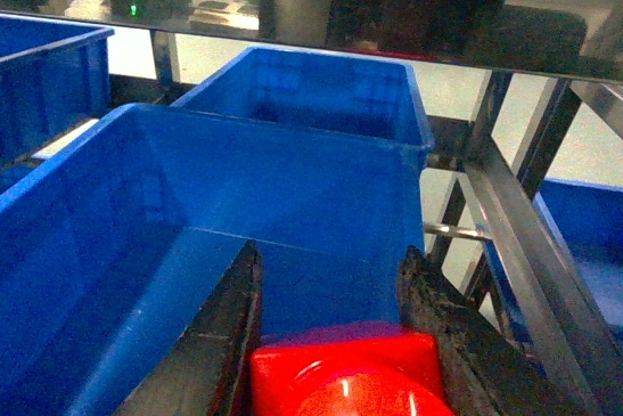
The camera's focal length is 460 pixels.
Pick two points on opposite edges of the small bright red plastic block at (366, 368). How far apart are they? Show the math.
Physical size ~ 3.2 cm
Opposite edges: (252, 368), (440, 368)
Apparent size = 440 - 252 = 188 px
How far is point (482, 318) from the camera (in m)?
0.073
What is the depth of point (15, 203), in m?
0.352
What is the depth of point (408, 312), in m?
0.088
